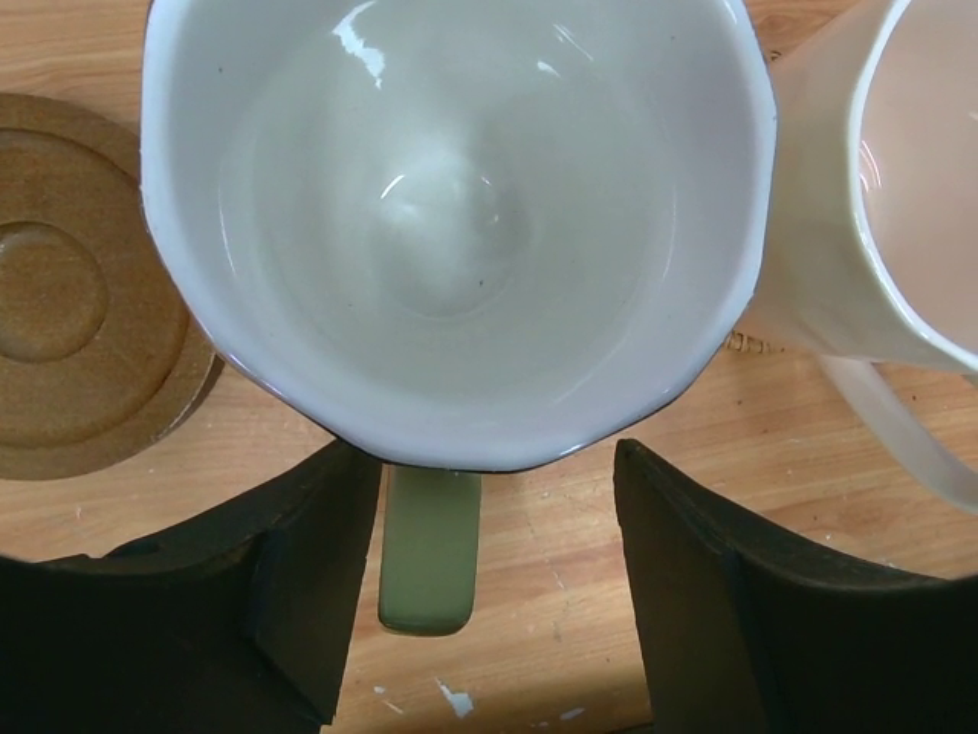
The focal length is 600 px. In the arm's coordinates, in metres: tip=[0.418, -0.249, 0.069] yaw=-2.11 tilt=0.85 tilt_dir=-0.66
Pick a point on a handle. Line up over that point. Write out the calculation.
Handle: at (935, 467)
Spot straight below the gripper: (476, 422)
Error right in the image: about 0.118 m
Error up in the image: about -0.004 m
Image right, in the arm's axes = (cos(yaw), sin(yaw)) = (cos(-2.11), sin(-2.11)) = (-0.513, -0.858)
Image up, in the arm's axes = (-sin(yaw), cos(yaw)) = (0.858, -0.513)
Move = error right * image right + error up * image up = 0.118 * (-0.513, -0.858) + (-0.004) * (0.858, -0.513) = (-0.064, -0.099) m
Goal = tip + move = (0.418, -0.249) + (-0.064, -0.099) = (0.354, -0.348) m
Distance to move = sqrt((-0.064)^2 + (-0.099)^2) = 0.118 m
Lined up to begin with (within 0.02 m)? 0.118 >= 0.02, so no
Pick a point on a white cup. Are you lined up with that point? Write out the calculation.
White cup: at (463, 225)
Spot straight below the gripper: (476, 422)
Error right in the image: about -0.008 m
Error up in the image: about 0.060 m
Image right, in the arm's axes = (cos(yaw), sin(yaw)) = (cos(-2.11), sin(-2.11)) = (-0.513, -0.858)
Image up, in the arm's axes = (-sin(yaw), cos(yaw)) = (0.858, -0.513)
Move = error right * image right + error up * image up = -0.008 * (-0.513, -0.858) + 0.060 * (0.858, -0.513) = (0.056, -0.024) m
Goal = tip + move = (0.418, -0.249) + (0.056, -0.024) = (0.474, -0.273) m
Distance to move = sqrt(0.056^2 + (-0.024)^2) = 0.061 m
Lined up (within 0.02 m)? 0.061 >= 0.02, so no
